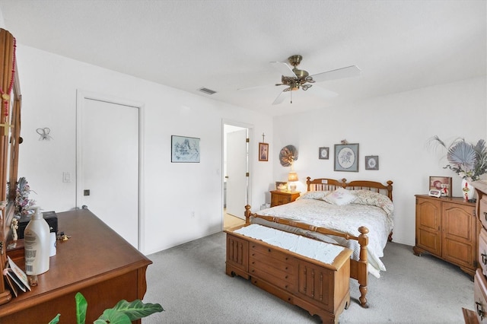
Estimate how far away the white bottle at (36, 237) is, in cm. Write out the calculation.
Edge pixels: (37, 206), (36, 276)
Real size ~ 30.1 cm
Apparent size = sqrt((37 - 36)**2 + (276 - 206)**2) = 70 px
Focal length ~ 220 px
Distance from the camera = focal length * real size / apparent size = 220 * 30.1 / 70 = 94.6 cm
